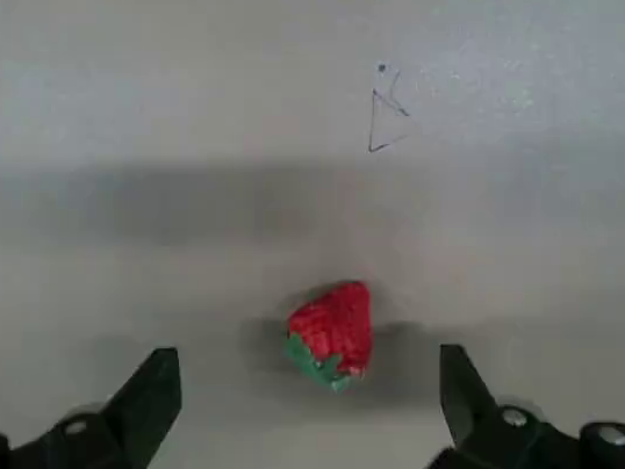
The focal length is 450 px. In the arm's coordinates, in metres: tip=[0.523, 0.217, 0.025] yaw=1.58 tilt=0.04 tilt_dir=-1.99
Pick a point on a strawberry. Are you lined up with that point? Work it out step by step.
Strawberry: pixel (331, 336)
Spot straight below the gripper: (313, 349)
Gap right in the picture ≈ 0.007 m
Gap up in the picture ≈ 0.006 m
Picture right, in the arm's axes = (cos(yaw), sin(yaw)) = (cos(1.58), sin(1.58)) = (-0.009, 1.000)
Picture up, in the arm's axes = (-sin(yaw), cos(yaw)) = (-1.000, -0.009)
Move = gap right × picture right + gap up × picture up = 0.007 × (-0.009, 1.000) + 0.006 × (-1.000, -0.009) = (-0.006, 0.007) m
Goal = tip + move = (0.523, 0.217) + (-0.006, 0.007) = (0.517, 0.224) m
Length of the move = √((-0.006)² + 0.007²) = 0.009 m
Lined up (within 0.02 m)? 0.009 < 0.02, so yes
